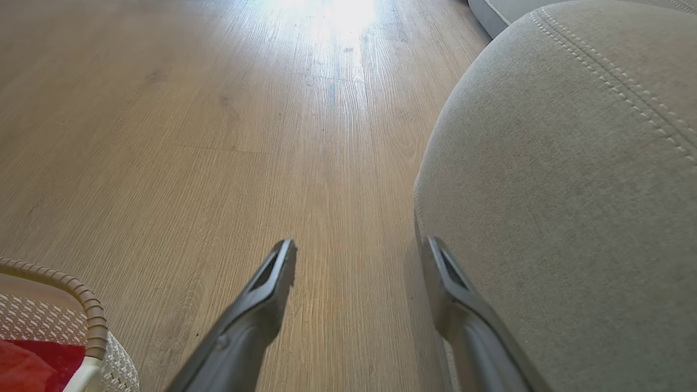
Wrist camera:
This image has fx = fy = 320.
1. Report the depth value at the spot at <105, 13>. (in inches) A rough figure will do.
35 in
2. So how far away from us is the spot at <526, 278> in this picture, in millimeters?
179 mm
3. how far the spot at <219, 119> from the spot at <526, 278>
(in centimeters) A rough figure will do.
61 cm
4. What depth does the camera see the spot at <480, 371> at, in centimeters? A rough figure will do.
7 cm
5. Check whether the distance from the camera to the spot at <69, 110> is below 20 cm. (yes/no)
no
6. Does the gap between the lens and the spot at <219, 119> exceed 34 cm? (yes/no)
yes
